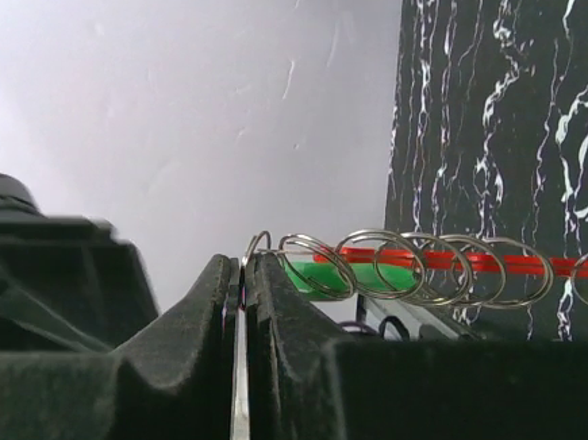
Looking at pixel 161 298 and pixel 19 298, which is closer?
pixel 19 298

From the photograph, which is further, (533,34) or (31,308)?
(533,34)

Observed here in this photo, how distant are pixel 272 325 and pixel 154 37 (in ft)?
2.274

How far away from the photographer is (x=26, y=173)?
2.338ft

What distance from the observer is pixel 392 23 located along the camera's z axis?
2.422 feet

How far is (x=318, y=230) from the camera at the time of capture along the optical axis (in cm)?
78.4

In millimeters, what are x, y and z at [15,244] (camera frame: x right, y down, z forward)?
(-121, 11, 223)

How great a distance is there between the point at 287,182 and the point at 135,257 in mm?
522

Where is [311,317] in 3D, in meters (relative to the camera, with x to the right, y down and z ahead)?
(0.003, 0.017, 0.096)

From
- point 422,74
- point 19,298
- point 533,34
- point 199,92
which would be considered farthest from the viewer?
point 199,92

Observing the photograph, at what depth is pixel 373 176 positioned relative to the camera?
0.778 meters

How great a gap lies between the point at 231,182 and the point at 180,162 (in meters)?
0.078

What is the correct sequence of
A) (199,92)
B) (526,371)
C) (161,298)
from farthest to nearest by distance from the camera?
(161,298) → (199,92) → (526,371)

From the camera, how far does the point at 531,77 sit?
42.9 centimetres

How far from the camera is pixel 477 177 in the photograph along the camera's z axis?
50.6cm

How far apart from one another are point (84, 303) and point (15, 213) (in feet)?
0.233

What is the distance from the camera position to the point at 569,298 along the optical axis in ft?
1.246

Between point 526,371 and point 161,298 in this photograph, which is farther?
point 161,298

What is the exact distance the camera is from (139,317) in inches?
8.96

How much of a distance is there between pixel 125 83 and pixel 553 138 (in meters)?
0.538

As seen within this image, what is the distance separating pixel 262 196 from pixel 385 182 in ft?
0.589

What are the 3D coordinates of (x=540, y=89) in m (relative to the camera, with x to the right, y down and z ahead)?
(0.190, -0.101, 0.419)

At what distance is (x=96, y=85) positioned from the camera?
70.4cm
